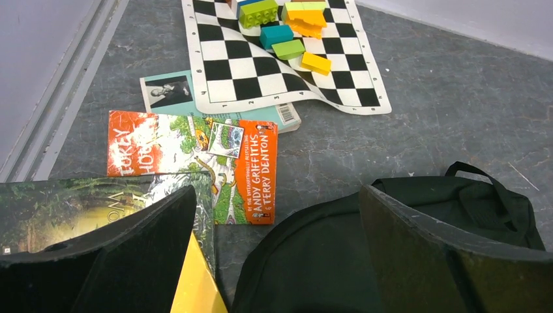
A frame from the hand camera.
To close the gap between the green book at column 79, row 208 and the teal book at column 170, row 91 by moving only the teal book at column 170, row 91, which way should the arm slide it in the image, right or left?
left
If the image were mirrored left-to-right, which side would the green book at column 79, row 208 be on relative to the orange book at column 195, row 166, right or left?
right
If the photo were rotated 360 degrees, which side would the teal book at column 170, row 91 end up on, right or left?
left
